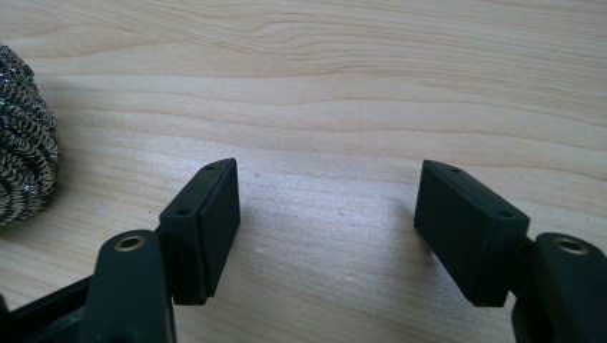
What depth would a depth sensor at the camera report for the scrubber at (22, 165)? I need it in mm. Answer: 94
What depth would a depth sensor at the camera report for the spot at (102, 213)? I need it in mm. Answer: 108
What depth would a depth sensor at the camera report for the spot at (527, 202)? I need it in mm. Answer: 112
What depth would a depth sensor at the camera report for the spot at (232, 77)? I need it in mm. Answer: 139
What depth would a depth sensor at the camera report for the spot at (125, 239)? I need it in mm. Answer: 62
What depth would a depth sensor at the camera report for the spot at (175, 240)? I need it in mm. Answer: 64
